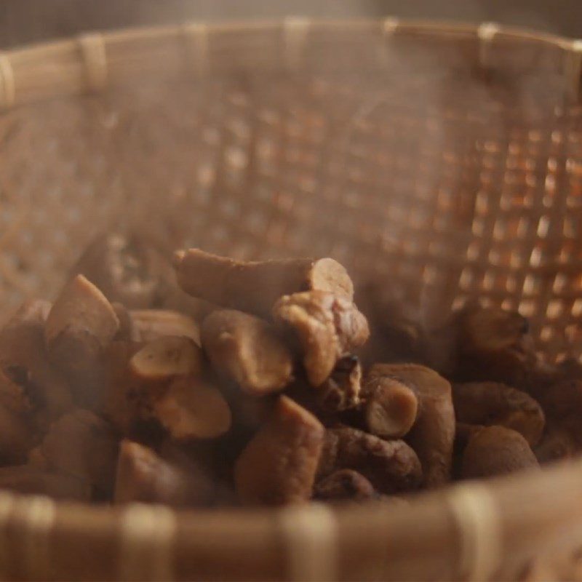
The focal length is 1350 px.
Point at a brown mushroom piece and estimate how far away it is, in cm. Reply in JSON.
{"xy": [256, 279], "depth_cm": 46.2}
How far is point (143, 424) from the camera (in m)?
0.45
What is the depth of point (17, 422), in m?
0.48
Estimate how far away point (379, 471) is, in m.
0.45
